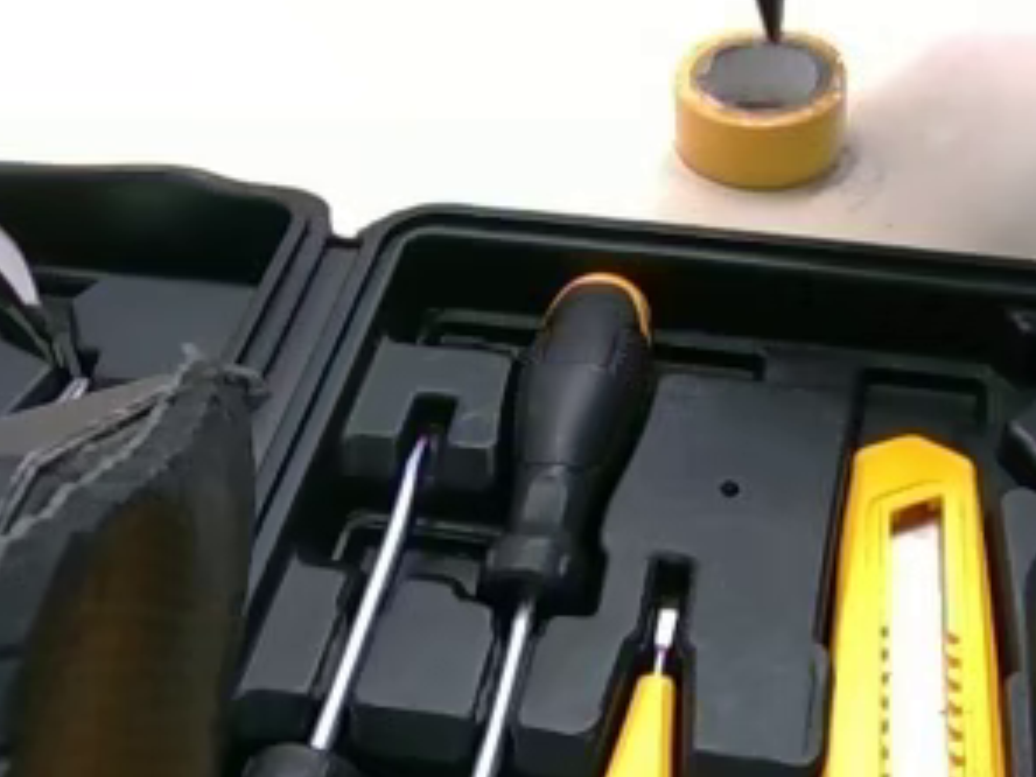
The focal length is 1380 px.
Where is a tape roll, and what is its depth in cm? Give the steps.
Pixel: (761, 103)
Edges: (677, 110), (845, 110)
Size in pixels = 845 − 677 = 168 px
Real size ≈ 4.4 cm
Depth = focal length × real size ÷ size in pixels = 1380 × 4.4 ÷ 168 = 36.1 cm
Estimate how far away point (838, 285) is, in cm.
28.8
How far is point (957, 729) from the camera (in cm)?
22.6
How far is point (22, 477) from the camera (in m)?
0.069
